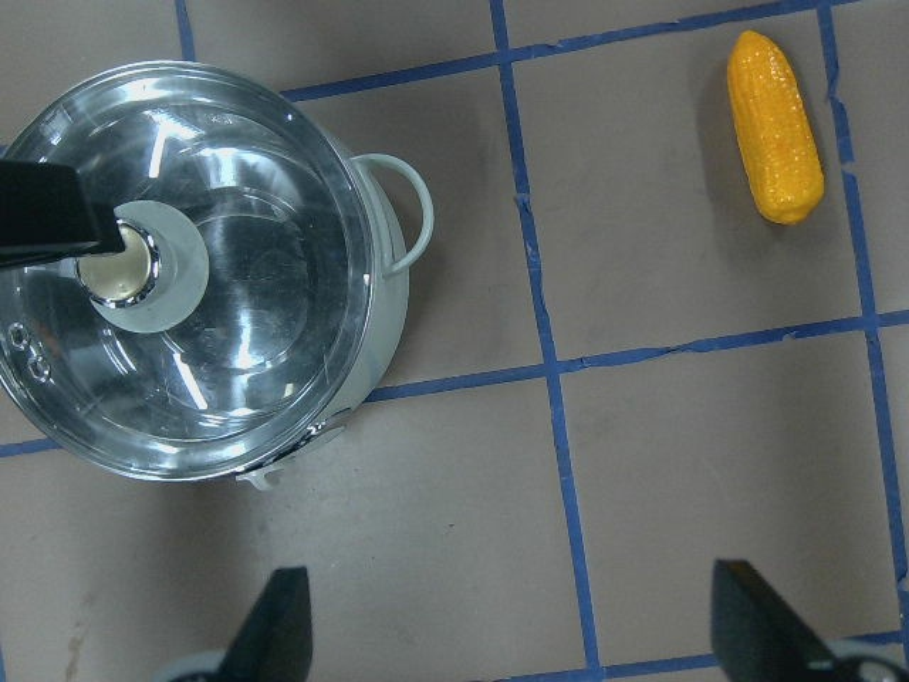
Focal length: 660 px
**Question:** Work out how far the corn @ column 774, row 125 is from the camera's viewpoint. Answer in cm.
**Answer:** 44.7

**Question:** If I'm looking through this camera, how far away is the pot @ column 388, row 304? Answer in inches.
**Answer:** 16.5

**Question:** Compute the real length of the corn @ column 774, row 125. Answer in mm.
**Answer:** 140

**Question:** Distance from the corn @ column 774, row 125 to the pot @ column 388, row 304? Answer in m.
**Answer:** 0.289

